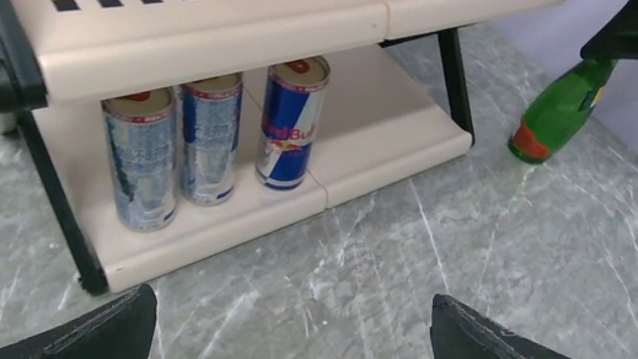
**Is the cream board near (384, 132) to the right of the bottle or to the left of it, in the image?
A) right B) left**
B

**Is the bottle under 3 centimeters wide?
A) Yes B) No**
B

